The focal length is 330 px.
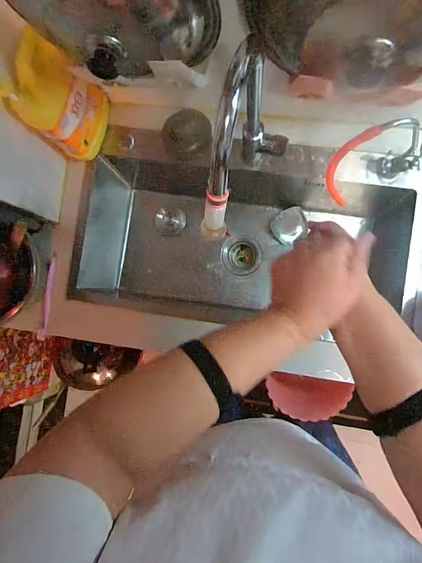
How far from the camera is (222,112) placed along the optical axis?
0.357 m

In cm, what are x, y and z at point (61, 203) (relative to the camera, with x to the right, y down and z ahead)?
(-33.4, -17.6, 75.9)

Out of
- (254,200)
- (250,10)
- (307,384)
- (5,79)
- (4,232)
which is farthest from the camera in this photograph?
(254,200)

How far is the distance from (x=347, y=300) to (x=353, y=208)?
587 millimetres

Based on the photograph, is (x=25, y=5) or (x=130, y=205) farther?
(x=130, y=205)

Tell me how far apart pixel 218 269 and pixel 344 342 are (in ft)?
1.871

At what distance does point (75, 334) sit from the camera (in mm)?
797

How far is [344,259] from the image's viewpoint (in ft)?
1.133

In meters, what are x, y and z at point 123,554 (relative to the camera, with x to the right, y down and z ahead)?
(-0.062, 0.193, 0.234)

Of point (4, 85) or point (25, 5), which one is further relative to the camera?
point (4, 85)

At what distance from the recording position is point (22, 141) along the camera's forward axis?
609 mm

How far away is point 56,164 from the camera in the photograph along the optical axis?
71.4 centimetres

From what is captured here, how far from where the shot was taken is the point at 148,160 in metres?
0.831

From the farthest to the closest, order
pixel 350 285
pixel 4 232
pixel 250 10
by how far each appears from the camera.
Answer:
pixel 4 232 → pixel 250 10 → pixel 350 285

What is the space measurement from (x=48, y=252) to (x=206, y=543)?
64.9 cm

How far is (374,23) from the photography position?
1.376ft

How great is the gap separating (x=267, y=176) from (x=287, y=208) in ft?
0.328

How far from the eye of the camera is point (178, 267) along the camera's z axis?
93.0cm

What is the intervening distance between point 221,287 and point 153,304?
193 millimetres

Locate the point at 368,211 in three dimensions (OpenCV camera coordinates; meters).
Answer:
(0.404, -0.179, 0.847)

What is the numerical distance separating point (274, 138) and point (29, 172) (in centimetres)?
46.9

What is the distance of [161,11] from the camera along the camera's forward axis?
1.523 ft

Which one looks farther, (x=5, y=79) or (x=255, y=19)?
(x=5, y=79)
